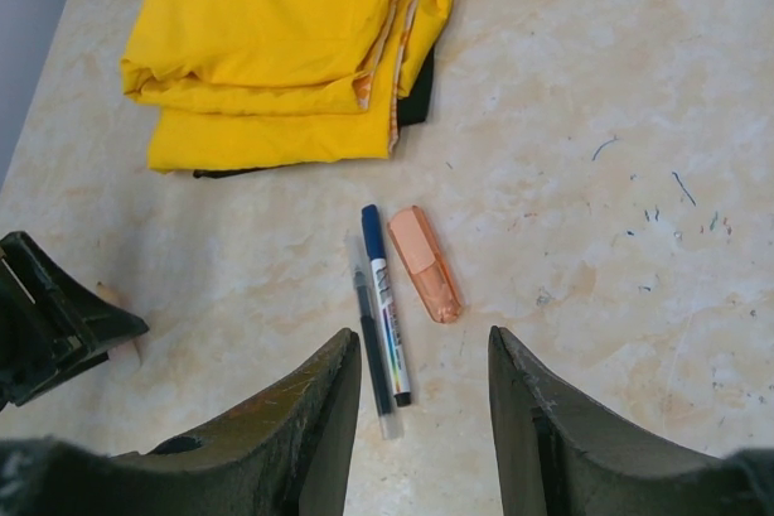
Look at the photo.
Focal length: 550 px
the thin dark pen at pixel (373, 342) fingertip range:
22cm
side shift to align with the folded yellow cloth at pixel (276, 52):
12cm to the left
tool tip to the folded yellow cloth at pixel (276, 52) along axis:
33cm
